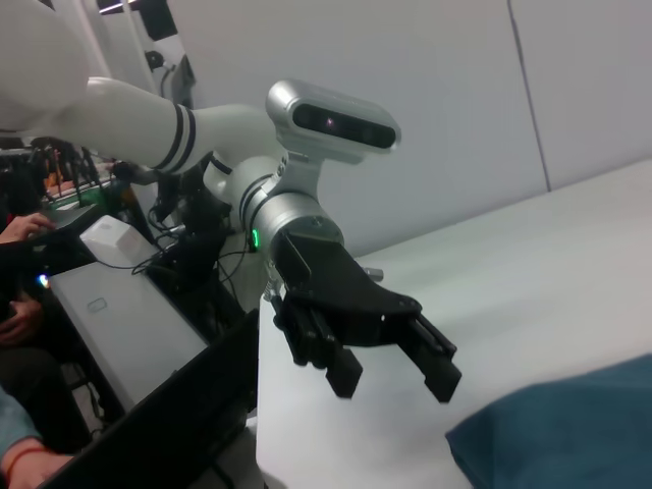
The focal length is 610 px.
Operator: How far does the camera sit from pixel (382, 268)? (in cm)
Robot: 75.6
Operator: How far off is pixel (107, 263) from whoever took this picture? (in cm)
Robot: 178.2
Operator: Report the depth value at pixel (112, 441). (in cm)
Robot: 62.3
Operator: what depth is pixel (358, 18) at
(in cm)
Robot: 76.5
Operator: What is the true 3D distance from pixel (107, 263) to pixel (358, 18)? (in cm)
Robot: 126.5
Operator: Say the depth of pixel (494, 416). (in cm)
Robot: 36.0
Operator: Depth estimate for pixel (588, 394), please. (in cm)
Robot: 37.8
